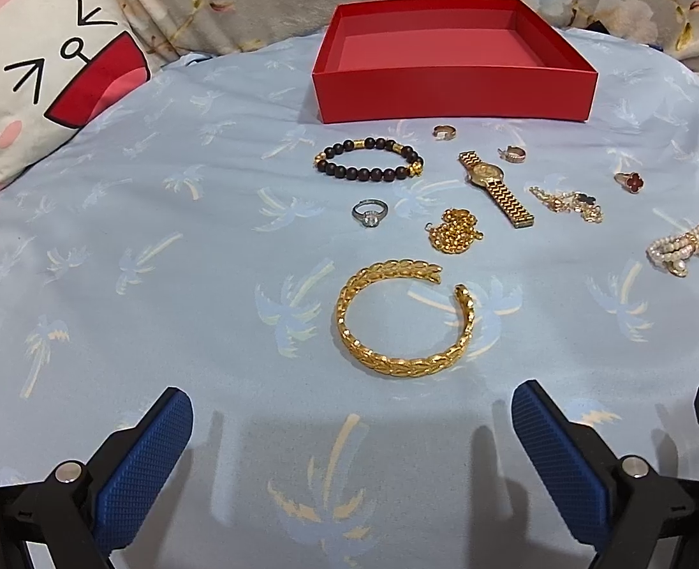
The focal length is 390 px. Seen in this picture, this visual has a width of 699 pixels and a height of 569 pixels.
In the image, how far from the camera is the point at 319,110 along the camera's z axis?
1.094 feet

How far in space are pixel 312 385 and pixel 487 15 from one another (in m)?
0.503

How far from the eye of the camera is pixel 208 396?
0.489 ft

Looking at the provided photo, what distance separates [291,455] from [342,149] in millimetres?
212

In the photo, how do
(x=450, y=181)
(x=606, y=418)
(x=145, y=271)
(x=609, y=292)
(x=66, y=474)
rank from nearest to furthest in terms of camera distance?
(x=66, y=474) < (x=606, y=418) < (x=609, y=292) < (x=145, y=271) < (x=450, y=181)

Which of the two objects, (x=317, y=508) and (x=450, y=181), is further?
(x=450, y=181)

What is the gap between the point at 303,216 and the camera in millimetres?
224

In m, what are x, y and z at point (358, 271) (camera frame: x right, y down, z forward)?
(0.004, -0.006, 0.178)

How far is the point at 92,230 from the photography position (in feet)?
0.807

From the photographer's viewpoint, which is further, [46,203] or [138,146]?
[138,146]

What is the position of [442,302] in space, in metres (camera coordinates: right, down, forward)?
(0.041, 0.008, 0.170)

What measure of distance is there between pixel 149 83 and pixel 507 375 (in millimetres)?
557

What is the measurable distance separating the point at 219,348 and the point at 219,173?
161 millimetres

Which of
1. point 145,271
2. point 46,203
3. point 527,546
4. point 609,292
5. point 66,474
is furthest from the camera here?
point 46,203

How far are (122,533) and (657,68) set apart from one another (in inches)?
25.15

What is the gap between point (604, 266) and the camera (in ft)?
0.564

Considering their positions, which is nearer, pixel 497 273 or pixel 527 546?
pixel 527 546

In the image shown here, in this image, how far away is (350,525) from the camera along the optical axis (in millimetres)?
111

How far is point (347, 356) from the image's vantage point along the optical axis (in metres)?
0.157

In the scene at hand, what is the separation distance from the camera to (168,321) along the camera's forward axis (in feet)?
0.587

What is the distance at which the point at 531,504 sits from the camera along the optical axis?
0.346 ft

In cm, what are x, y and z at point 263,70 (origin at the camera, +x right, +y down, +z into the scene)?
(-10.6, -26.1, 42.2)

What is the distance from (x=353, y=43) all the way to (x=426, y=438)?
465mm
